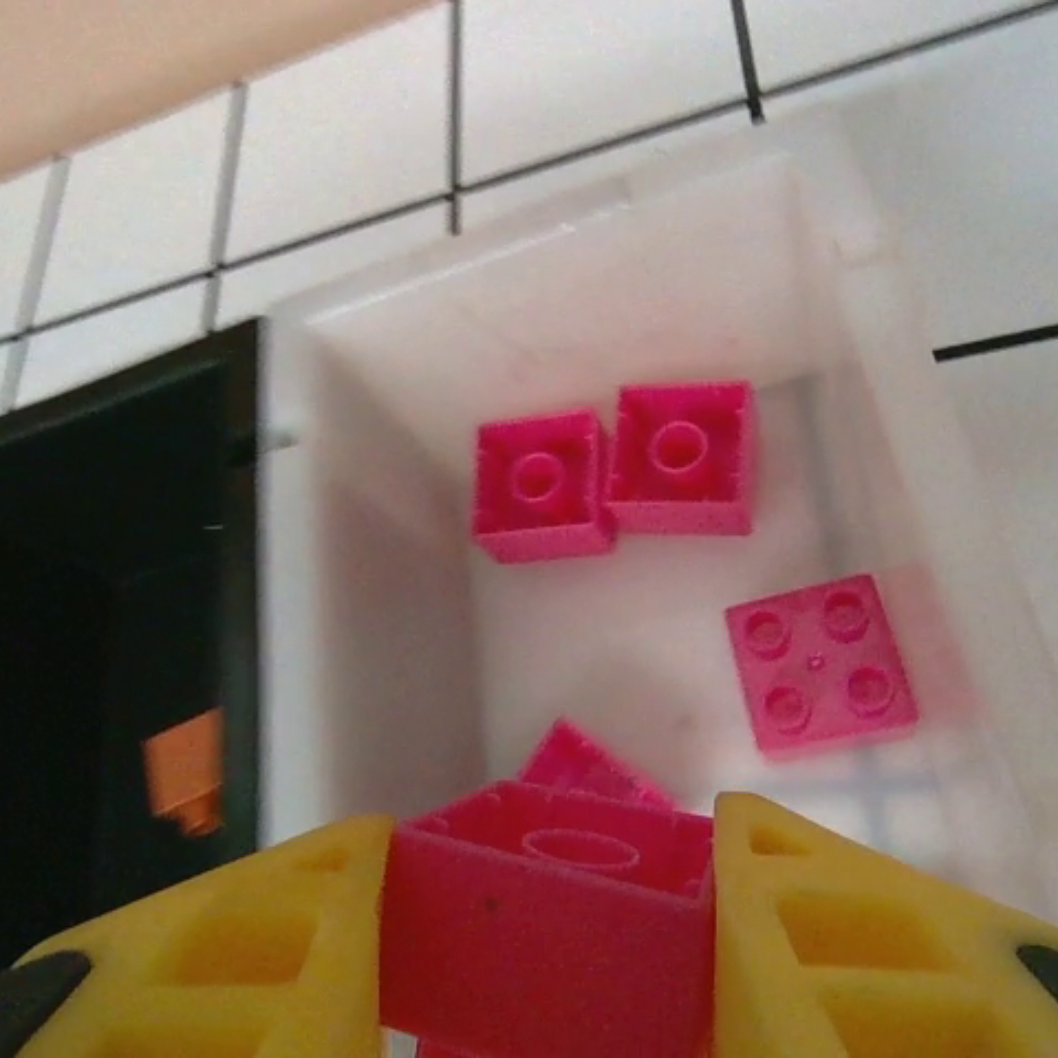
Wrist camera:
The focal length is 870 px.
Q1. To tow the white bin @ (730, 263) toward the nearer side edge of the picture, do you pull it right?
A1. yes

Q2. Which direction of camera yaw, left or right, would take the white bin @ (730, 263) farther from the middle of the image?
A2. left

